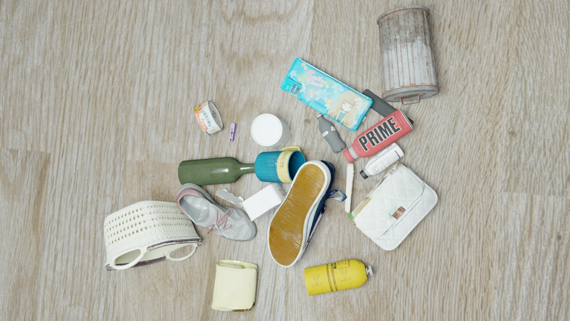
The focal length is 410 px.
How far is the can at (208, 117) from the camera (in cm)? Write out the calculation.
Edge pixels: (202, 103), (215, 133)
Real size ~ 8.6 cm
Size in the image = sqrt((215 - 202)**2 + (133 - 103)**2) = 33 px
Distance from the camera = focal length * real size / size in the image = 410 * 8.6 / 33 = 106.8 cm
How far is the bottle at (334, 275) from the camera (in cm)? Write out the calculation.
Edge pixels: (304, 281), (372, 270)
Real size ~ 17.0 cm
Size in the image = sqrt((372 - 304)**2 + (281 - 270)**2) = 69 px
Distance from the camera = focal length * real size / size in the image = 410 * 17.0 / 69 = 101.0 cm
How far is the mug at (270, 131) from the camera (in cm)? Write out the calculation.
Edge pixels: (250, 131), (290, 131)
Real size ~ 10.1 cm
Size in the image = 290 - 250 = 40 px
Distance from the camera = focal length * real size / size in the image = 410 * 10.1 / 40 = 103.5 cm
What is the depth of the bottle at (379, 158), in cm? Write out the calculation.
Edge pixels: (361, 176), (400, 147)
Real size ~ 12.1 cm
Size in the image = sqrt((400 - 361)**2 + (176 - 147)**2) = 49 px
Distance from the camera = focal length * real size / size in the image = 410 * 12.1 / 49 = 101.2 cm
